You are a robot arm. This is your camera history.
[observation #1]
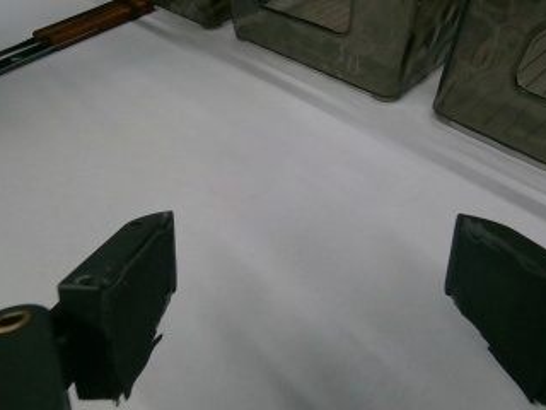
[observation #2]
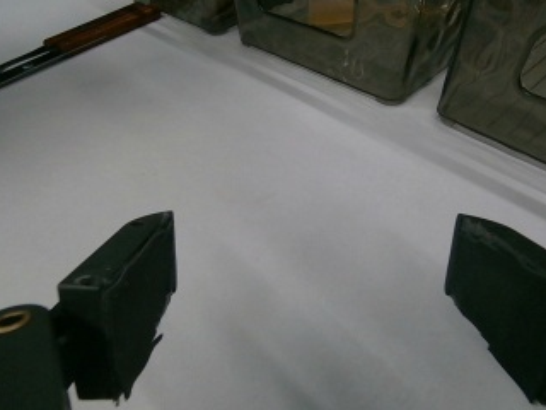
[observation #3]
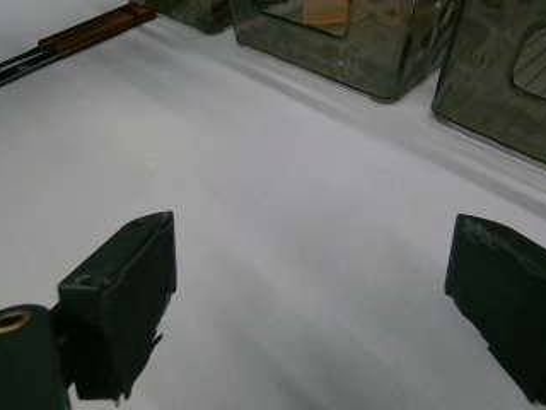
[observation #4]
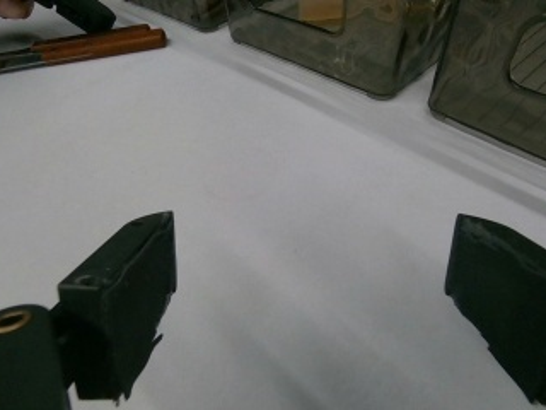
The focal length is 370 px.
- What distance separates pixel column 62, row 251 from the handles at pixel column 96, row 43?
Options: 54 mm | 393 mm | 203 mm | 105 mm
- 203 mm
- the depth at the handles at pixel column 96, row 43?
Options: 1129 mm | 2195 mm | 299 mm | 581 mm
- 299 mm
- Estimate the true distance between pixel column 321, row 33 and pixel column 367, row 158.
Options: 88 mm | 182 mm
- 88 mm
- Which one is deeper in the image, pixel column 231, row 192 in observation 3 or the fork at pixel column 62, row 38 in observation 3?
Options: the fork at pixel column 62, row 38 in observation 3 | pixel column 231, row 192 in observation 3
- the fork at pixel column 62, row 38 in observation 3
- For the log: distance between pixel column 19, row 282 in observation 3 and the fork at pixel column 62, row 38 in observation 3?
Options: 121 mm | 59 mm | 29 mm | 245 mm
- 245 mm
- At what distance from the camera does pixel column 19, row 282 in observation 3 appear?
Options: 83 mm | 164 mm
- 164 mm
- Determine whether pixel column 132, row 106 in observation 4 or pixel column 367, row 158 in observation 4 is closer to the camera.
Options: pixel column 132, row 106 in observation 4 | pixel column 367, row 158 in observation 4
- pixel column 367, row 158 in observation 4
